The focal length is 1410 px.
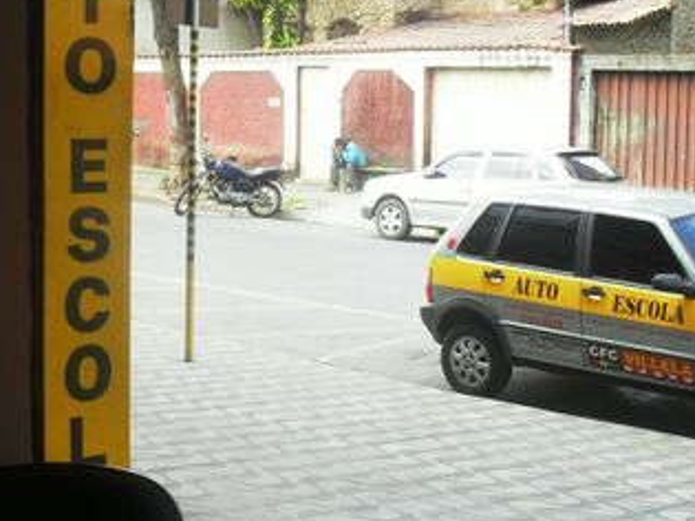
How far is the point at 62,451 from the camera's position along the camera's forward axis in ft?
12.6

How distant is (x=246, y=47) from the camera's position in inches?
891

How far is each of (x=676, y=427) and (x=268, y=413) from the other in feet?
7.72

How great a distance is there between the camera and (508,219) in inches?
324

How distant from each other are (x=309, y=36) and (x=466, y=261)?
14.0 meters

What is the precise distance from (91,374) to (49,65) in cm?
86

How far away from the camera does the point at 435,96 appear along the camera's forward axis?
17.5m

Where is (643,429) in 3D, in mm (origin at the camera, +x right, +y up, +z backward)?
(1672, -957, -8051)

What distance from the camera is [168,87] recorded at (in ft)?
59.9

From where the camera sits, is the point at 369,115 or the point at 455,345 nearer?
the point at 455,345

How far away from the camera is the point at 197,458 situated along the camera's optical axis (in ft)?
22.3

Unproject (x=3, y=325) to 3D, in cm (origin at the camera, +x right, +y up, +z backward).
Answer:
(-98, -18, -396)

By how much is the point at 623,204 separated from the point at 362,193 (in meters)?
8.59

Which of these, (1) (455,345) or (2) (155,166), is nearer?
(1) (455,345)

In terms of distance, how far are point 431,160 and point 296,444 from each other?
1061 cm

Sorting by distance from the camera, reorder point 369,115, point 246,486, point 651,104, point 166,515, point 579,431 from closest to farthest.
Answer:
1. point 166,515
2. point 246,486
3. point 579,431
4. point 651,104
5. point 369,115

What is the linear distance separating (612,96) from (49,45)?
12.0 m

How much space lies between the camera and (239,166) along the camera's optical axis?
54.4 ft

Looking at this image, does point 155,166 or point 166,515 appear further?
point 155,166

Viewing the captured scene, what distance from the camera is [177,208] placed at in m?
17.0

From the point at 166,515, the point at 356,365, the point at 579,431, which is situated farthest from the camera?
the point at 356,365

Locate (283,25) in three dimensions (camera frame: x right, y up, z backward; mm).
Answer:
(-995, 3639, -21856)

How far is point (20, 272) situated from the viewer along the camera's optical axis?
389cm
